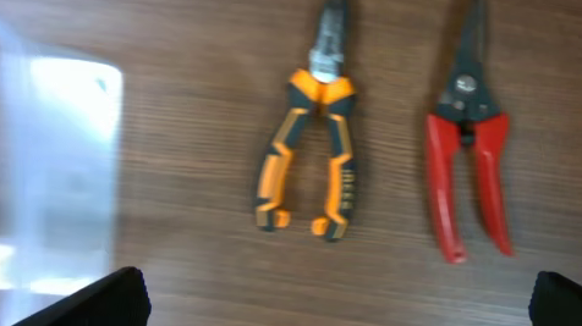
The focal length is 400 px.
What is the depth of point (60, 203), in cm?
25.9
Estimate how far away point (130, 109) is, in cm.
25.3
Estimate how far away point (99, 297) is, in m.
0.076
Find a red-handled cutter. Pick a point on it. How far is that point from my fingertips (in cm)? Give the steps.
Where the fingertips would meet: pixel (339, 289), depth ≈ 9.5 cm
Red-handled cutter: pixel (467, 122), depth ≈ 24.9 cm
Forward = object depth - fingertip depth = 24.9 - 9.5 = 15.4 cm
Right of the fingertips ≈ 8.0 cm
Down from the fingertips ≈ -4.8 cm
Total distance = sqrt(forward^2 + right^2 + down^2) = sqrt(15.4^2 + 8.0^2 + (-4.8)^2) = 18.0 cm
